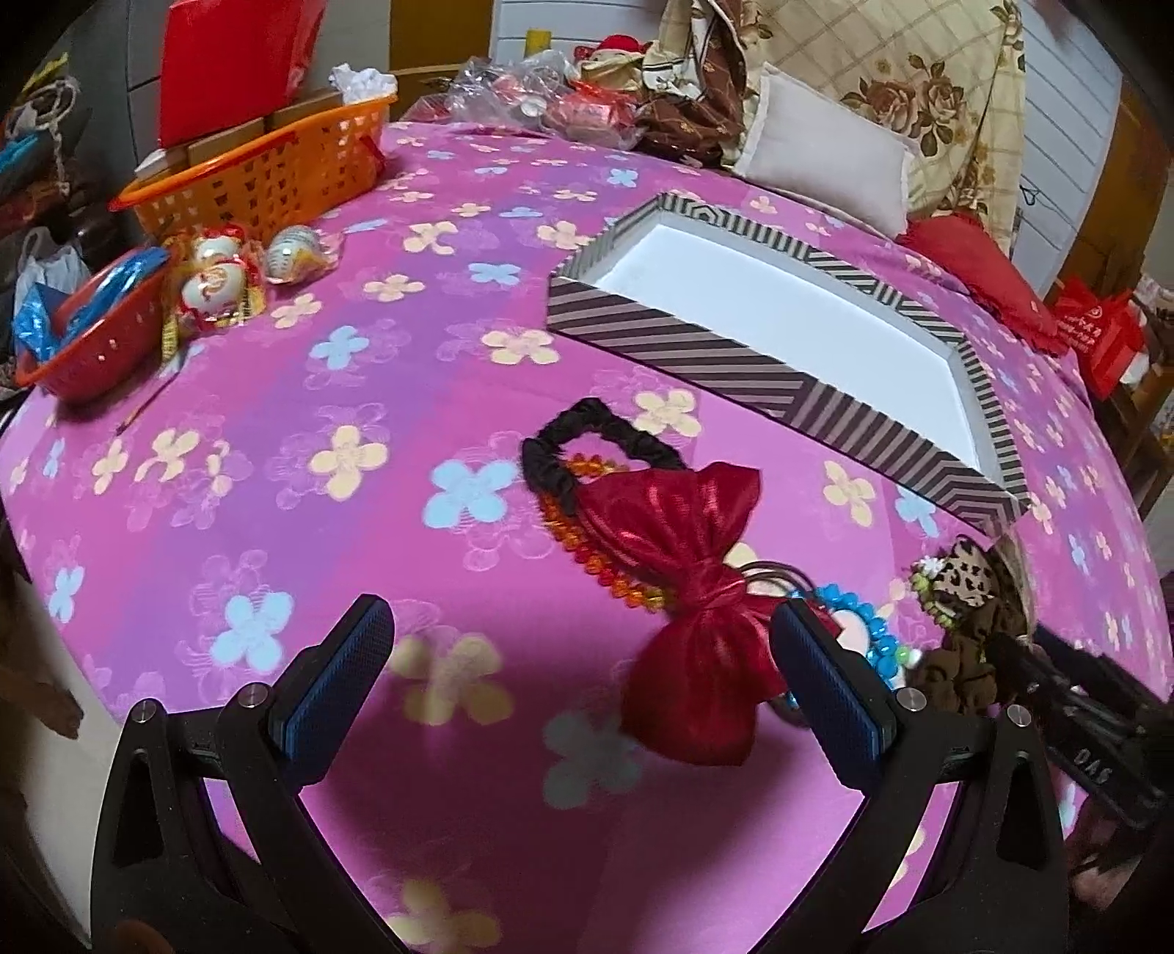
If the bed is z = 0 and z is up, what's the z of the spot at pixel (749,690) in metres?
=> 0.018
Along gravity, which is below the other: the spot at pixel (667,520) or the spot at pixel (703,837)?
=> spot at pixel (703,837)
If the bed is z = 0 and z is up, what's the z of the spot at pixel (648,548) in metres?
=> 0.019
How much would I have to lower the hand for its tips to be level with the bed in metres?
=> 0.030
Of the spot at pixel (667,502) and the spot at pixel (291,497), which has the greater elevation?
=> spot at pixel (667,502)
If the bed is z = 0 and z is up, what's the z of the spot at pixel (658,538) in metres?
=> 0.023
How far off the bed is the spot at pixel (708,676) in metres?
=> 0.017
